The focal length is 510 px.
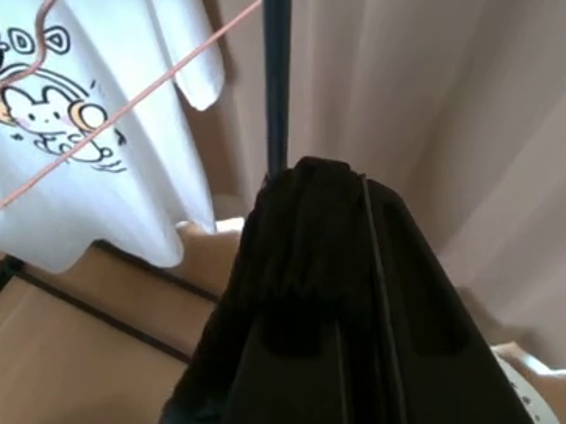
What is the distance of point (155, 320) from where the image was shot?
1.293 m

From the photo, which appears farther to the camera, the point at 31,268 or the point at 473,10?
the point at 31,268

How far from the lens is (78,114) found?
2.241ft

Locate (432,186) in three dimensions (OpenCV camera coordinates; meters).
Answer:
(0.251, -0.043, 0.840)

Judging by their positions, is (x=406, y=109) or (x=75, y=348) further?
(x=75, y=348)

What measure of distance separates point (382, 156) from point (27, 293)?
100.0cm

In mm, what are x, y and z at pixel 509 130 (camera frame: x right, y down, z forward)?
(298, -108, 655)

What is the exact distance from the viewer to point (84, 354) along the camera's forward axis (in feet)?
4.103

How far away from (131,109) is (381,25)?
1.168 feet

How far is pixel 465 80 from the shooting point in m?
0.637

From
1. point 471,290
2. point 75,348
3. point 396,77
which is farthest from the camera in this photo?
point 75,348

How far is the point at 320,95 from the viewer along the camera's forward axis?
2.506 feet

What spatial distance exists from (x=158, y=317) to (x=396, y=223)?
1.265 meters

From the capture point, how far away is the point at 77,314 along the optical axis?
1.299 metres

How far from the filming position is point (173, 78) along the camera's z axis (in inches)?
27.77

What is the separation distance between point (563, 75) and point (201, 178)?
590mm

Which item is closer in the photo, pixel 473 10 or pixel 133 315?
pixel 473 10

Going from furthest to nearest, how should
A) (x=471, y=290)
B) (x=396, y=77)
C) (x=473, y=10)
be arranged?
(x=471, y=290)
(x=396, y=77)
(x=473, y=10)

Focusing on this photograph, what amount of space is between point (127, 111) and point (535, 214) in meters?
0.623

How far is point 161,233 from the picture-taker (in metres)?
0.936

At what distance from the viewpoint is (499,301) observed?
1038 millimetres

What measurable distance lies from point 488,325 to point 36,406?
41.89 inches

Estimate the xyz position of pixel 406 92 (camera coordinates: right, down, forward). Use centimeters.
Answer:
(16.8, -16.2, 68.8)
